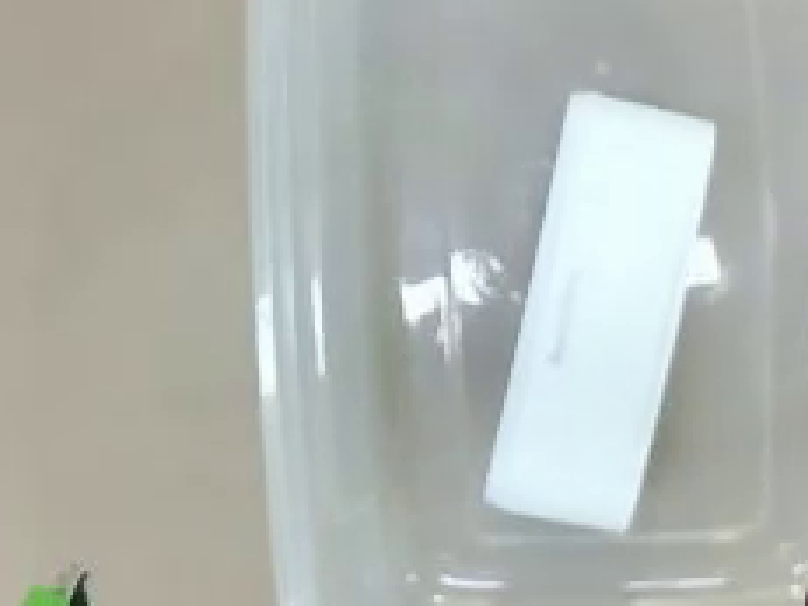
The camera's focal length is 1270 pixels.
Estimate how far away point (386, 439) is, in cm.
45.5
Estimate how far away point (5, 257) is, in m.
0.49
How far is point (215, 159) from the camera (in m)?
0.47
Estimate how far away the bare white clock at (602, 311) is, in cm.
39.5
